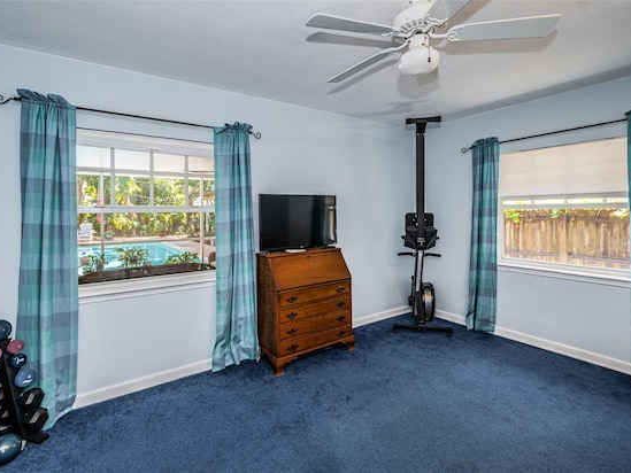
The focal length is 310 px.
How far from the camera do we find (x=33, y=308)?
77.9 inches

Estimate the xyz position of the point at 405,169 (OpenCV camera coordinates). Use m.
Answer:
(1.24, -0.94, 4.42)

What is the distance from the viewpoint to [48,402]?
2.01 metres

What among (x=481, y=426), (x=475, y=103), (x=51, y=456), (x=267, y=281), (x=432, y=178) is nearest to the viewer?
(x=51, y=456)

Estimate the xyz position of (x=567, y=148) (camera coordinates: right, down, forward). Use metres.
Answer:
(2.49, -0.87, 3.23)

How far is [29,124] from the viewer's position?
1960mm

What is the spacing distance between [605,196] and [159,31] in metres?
3.94

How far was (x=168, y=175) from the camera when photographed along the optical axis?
2.70m

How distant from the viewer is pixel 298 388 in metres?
2.53

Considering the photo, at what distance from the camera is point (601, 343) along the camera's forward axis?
9.94 ft

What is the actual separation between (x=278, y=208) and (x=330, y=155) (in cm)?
105

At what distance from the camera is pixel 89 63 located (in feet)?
7.30

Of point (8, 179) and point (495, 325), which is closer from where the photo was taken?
point (8, 179)

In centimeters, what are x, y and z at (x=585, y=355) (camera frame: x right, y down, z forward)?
(256, 113, 310)

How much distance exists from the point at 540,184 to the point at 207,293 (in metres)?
3.61

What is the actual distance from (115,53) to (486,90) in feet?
10.4

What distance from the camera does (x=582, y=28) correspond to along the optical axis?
204 centimetres

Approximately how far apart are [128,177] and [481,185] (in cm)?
365

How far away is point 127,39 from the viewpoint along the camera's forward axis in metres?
1.96

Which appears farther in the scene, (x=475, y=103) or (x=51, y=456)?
(x=475, y=103)

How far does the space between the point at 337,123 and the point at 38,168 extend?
283 cm

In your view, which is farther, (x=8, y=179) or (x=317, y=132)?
(x=317, y=132)

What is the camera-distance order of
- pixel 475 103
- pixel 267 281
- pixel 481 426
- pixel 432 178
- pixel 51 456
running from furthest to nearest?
pixel 432 178, pixel 475 103, pixel 267 281, pixel 481 426, pixel 51 456
